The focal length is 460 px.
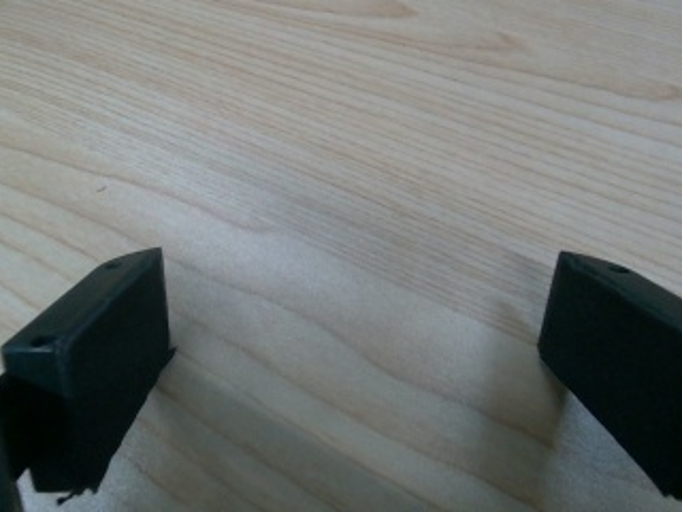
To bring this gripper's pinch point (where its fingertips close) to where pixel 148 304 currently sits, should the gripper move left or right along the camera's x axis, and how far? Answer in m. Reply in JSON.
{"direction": "left", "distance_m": 0.034}

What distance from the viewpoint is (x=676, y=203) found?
12.3 cm

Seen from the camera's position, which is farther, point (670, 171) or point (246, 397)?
point (670, 171)

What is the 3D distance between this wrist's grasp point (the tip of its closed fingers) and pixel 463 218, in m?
0.03

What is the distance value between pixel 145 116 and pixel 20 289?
5.7 cm

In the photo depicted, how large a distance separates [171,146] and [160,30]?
0.161 ft

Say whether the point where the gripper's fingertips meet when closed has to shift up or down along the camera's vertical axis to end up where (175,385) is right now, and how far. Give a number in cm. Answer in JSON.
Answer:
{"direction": "down", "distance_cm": 2.0}

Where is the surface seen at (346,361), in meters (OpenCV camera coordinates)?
(0.001, 0.022, 0.099)

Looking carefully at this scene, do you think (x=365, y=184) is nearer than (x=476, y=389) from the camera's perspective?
No

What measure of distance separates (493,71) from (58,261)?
0.13 m

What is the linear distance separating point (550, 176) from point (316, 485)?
0.10 meters

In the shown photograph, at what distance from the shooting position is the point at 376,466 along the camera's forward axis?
0.09 metres

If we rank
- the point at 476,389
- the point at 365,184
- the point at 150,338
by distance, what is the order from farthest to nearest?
the point at 365,184 > the point at 476,389 > the point at 150,338

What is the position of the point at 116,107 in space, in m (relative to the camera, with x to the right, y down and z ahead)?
(-0.065, -0.043, 0.129)

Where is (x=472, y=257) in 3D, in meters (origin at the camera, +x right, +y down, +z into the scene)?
(0.031, 0.000, 0.112)

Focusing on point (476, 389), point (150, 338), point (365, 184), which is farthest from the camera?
point (365, 184)

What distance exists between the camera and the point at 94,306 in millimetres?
62

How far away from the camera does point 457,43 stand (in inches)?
5.81

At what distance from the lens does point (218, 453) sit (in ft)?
0.29

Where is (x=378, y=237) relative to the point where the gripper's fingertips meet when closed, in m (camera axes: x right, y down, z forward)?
(0.008, -0.011, 0.001)

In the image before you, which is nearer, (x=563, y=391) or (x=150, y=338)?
(x=150, y=338)

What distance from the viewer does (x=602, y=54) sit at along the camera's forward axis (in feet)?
0.49

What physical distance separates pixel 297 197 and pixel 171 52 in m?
0.07

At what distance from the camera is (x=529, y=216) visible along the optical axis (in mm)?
119

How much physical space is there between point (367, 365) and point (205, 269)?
0.141 feet

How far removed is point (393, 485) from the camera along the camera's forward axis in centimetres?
8.8

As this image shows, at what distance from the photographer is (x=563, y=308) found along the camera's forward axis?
0.09 m
